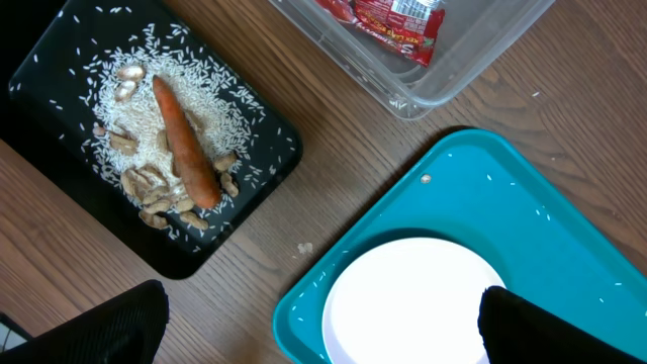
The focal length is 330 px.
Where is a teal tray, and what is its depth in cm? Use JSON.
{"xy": [488, 206], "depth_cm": 31.8}
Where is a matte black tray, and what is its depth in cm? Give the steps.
Position in the image: (43, 82)
Opposite edges: (55, 182), (194, 35)
Apparent span = √((194 − 55)² + (182 − 35)²) = 202 px
Actual span ≈ 19.2 cm
Distance from the camera = focal length × actual span ÷ apparent span = 330 × 19.2 ÷ 202 = 31.4 cm
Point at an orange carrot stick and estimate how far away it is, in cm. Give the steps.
Position in the image: (194, 168)
Opposite edges: (153, 77), (212, 207)
Apparent span = √((212 − 153)² + (207 − 77)²) = 143 px
Actual span ≈ 13.3 cm
Distance from the camera = focal length × actual span ÷ apparent span = 330 × 13.3 ÷ 143 = 30.7 cm
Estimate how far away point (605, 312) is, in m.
0.33
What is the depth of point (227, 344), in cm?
36.1
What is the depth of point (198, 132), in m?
0.31
